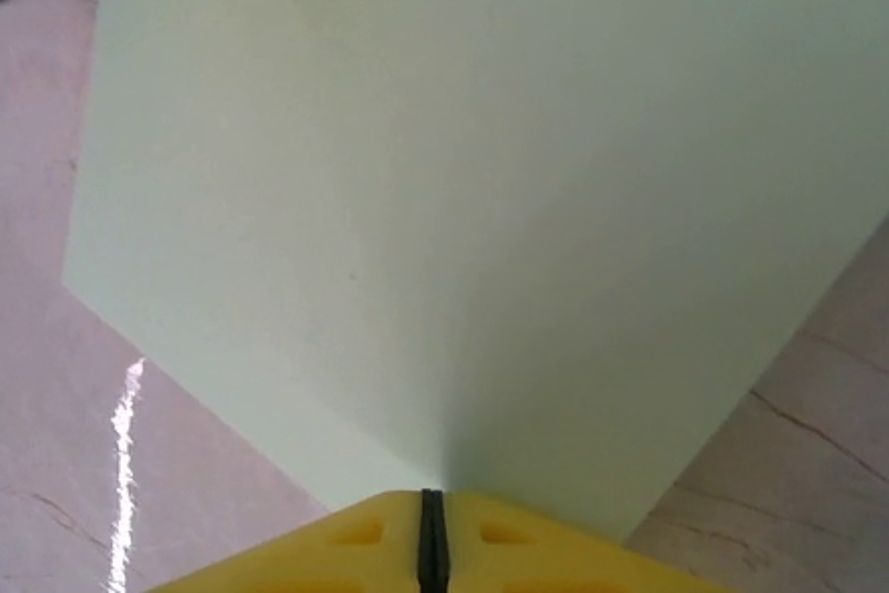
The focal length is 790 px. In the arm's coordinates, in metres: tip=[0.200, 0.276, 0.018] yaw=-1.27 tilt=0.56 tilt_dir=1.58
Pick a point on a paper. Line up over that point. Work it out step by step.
Paper: at (495, 129)
Spot straight below the gripper: (466, 494)
Offset right in the picture ~ 0.004 m
Offset up in the picture ~ 0.047 m
Picture right, in the arm's axes = (cos(yaw), sin(yaw)) = (cos(-1.27), sin(-1.27)) = (0.296, -0.955)
Picture up, in the arm's axes = (-sin(yaw), cos(yaw)) = (0.955, 0.296)
Move = offset right * picture right + offset up * picture up = 0.004 * (0.296, -0.955) + 0.047 * (0.955, 0.296) = (0.046, 0.010) m
Target = tip + move = (0.200, 0.276) + (0.046, 0.010) = (0.246, 0.286) m
Length of the move = sqrt(0.046**2 + 0.010**2) = 0.047 m
Lined up before moving (within 0.02 m)? 0.047 >= 0.02, so no
